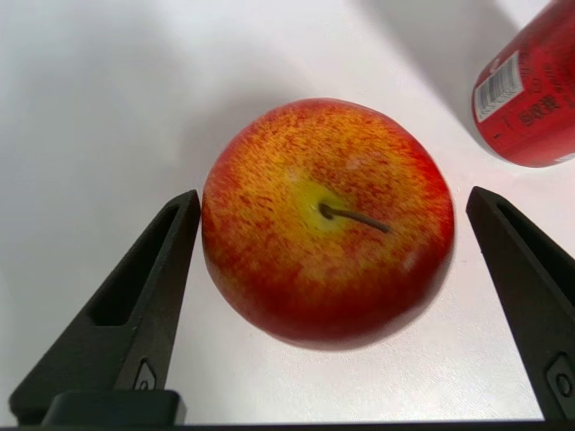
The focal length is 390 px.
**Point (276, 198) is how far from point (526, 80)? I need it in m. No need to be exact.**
approx. 0.11m

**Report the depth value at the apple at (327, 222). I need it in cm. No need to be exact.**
approx. 11cm

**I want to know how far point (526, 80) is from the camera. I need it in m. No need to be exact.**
approx. 0.14m

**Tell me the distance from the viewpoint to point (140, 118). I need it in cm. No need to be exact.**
approx. 19cm

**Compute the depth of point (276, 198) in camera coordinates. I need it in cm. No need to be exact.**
approx. 11cm

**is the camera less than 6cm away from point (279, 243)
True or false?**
false

